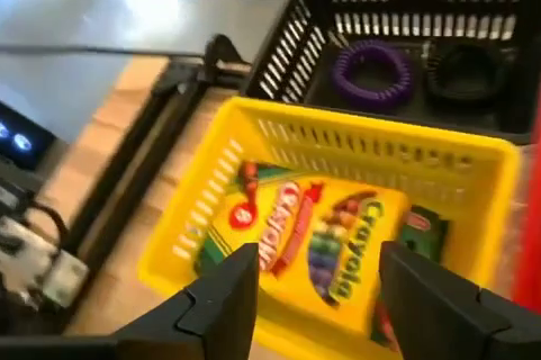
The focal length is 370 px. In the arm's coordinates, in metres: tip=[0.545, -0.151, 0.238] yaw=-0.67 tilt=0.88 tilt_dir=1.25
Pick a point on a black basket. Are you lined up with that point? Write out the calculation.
Black basket: pixel (321, 24)
Where the gripper would land if it went straight down: (371, 300)
Error right in the image ≈ -0.020 m
Error up in the image ≈ 0.197 m
Image right, in the arm's axes = (cos(yaw), sin(yaw)) = (cos(-0.67), sin(-0.67)) = (0.784, -0.621)
Image up, in the arm's axes = (-sin(yaw), cos(yaw)) = (0.621, 0.784)
Move = error right · image right + error up · image up = -0.020 · (0.784, -0.621) + 0.197 · (0.621, 0.784) = (0.107, 0.167) m
Target = tip + move = (0.545, -0.151) + (0.107, 0.167) = (0.652, 0.016) m
Distance to move = √(0.107² + 0.167²) = 0.198 m
Lined up (within 0.02 m)? 0.198 ≥ 0.02, so no
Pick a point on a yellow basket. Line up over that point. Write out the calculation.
Yellow basket: pixel (453, 168)
Where the gripper would land if it went straight down: (371, 300)
Error right in the image ≈ 0.044 m
Error up in the image ≈ 0.059 m
Image right, in the arm's axes = (cos(yaw), sin(yaw)) = (cos(-0.67), sin(-0.67)) = (0.784, -0.621)
Image up, in the arm's axes = (-sin(yaw), cos(yaw)) = (0.621, 0.784)
Move = error right · image right + error up · image up = 0.044 · (0.784, -0.621) + 0.059 · (0.621, 0.784) = (0.071, 0.019) m
Target = tip + move = (0.545, -0.151) + (0.071, 0.019) = (0.616, -0.132) m
Distance to move = √(0.071² + 0.019²) = 0.073 m
Lined up before the move (within 0.02 m)? 0.073 ≥ 0.02, so no
